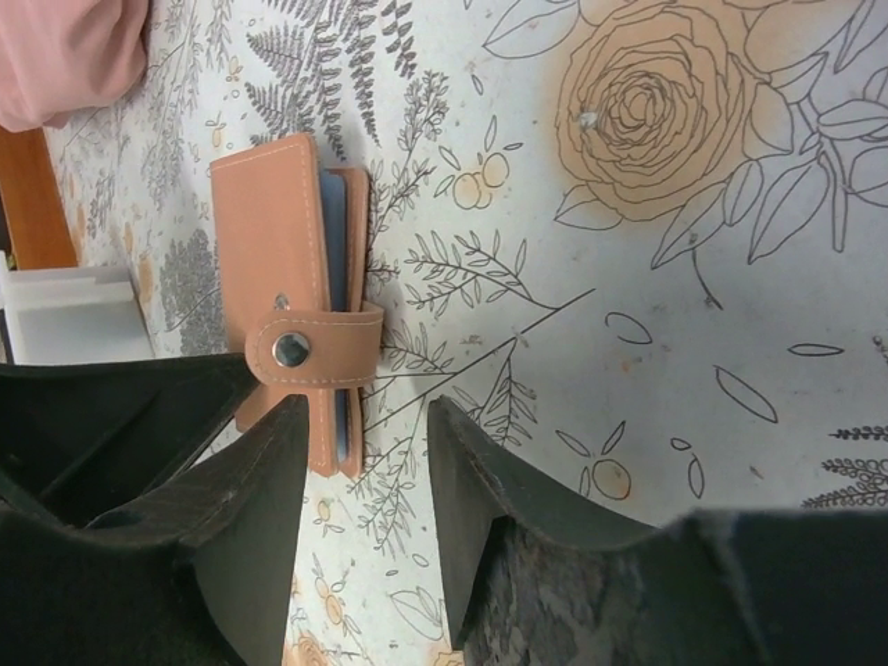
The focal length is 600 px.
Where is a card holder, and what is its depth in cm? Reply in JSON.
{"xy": [310, 346], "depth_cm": 17.0}
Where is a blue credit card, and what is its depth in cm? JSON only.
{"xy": [333, 197], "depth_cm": 18.8}
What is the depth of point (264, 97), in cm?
23.0
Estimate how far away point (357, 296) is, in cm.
19.0
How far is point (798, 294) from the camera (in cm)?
9.8
